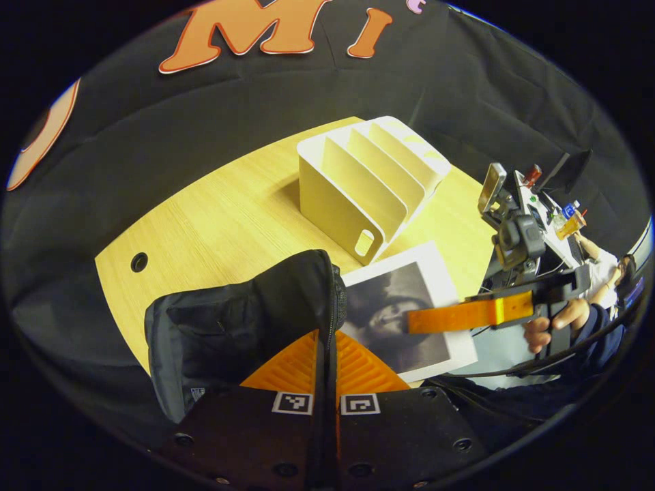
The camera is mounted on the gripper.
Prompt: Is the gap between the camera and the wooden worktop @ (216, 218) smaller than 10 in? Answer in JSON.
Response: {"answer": false}

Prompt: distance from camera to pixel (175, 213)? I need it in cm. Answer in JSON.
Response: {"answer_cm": 48.4}

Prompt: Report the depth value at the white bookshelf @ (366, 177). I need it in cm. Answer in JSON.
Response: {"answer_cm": 39.7}

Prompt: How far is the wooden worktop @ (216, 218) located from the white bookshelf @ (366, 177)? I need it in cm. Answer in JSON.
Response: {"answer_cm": 37.5}

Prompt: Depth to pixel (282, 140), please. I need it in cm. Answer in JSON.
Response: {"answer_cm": 69.3}

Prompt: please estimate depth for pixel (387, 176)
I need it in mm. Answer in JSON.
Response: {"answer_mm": 488}

